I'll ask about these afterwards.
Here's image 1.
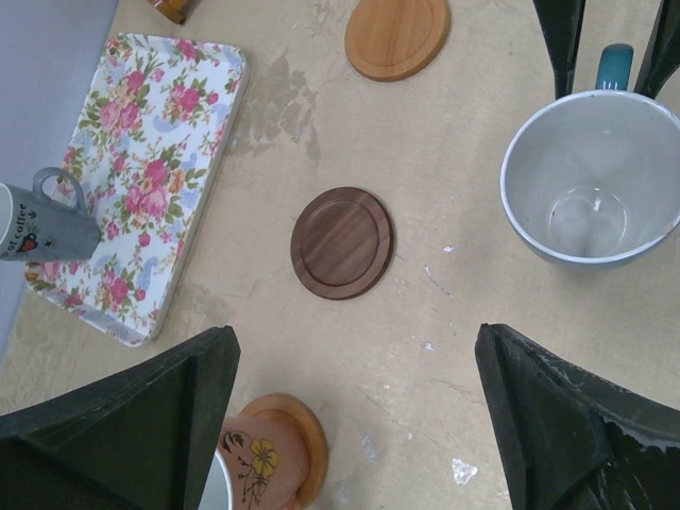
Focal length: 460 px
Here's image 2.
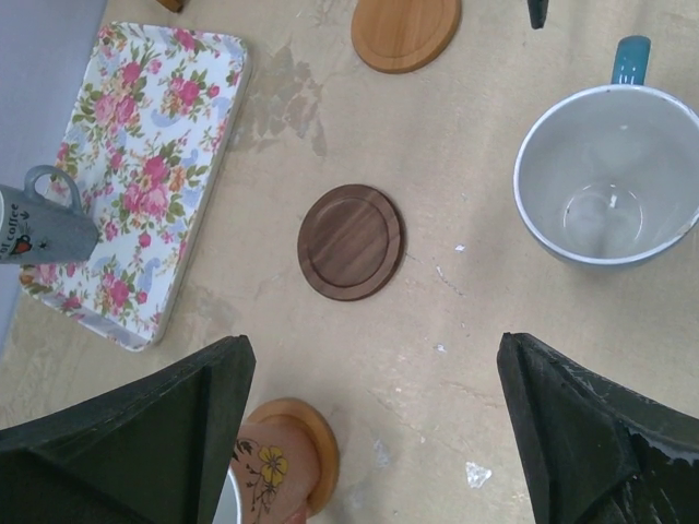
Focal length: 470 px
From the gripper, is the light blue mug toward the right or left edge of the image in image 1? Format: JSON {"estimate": "left"}
